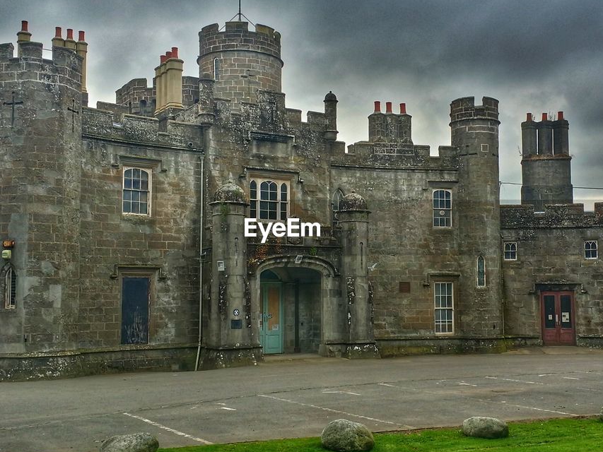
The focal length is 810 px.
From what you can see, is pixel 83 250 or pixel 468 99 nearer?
pixel 83 250

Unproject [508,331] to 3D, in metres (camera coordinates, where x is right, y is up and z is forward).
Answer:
(8.25, -4.22, 32.00)

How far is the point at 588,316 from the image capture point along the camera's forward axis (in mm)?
31917

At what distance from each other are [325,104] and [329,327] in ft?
28.0

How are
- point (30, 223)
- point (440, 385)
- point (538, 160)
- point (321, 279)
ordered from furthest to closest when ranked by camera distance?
point (538, 160) > point (321, 279) > point (30, 223) > point (440, 385)

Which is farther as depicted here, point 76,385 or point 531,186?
point 531,186

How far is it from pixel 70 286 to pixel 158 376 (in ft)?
12.2

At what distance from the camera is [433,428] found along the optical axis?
1292 centimetres

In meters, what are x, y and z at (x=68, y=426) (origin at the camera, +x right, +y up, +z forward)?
(-3.83, -3.30, 13.75)

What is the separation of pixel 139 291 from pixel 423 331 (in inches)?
417

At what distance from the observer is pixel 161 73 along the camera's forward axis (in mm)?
32109

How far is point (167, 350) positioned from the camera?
26191 mm

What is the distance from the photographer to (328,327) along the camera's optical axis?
90.7 ft

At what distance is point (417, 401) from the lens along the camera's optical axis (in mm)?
16148

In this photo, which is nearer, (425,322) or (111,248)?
(111,248)

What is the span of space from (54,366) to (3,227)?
13.6ft

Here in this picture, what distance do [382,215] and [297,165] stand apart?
387 cm

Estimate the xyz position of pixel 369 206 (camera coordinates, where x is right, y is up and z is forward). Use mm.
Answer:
(2537, 727, 30365)

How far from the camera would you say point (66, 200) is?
24196mm

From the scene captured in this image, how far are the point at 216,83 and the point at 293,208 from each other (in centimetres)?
637

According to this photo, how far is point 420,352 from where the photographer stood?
29843 mm

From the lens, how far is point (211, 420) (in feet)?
46.0

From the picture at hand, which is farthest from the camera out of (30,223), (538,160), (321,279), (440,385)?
(538,160)
